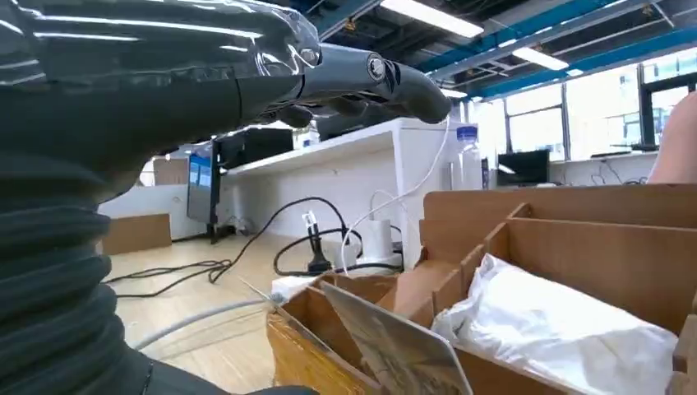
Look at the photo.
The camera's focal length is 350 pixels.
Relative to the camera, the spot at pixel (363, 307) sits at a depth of 10.5 centimeters.
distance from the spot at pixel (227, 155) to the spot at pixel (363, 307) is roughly 112.9 centimeters
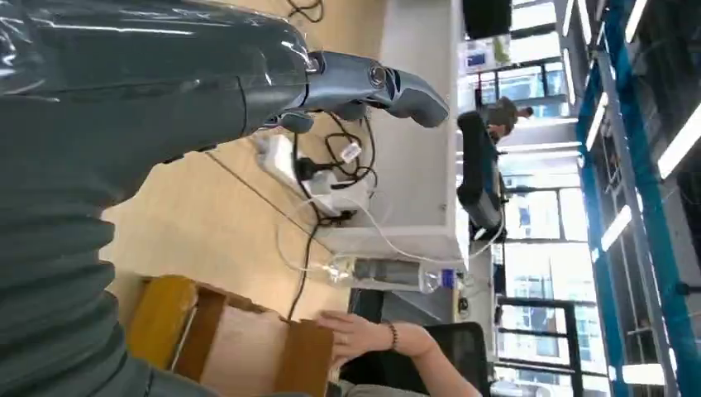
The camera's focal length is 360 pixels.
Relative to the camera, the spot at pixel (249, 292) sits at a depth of 53.8 centimeters.
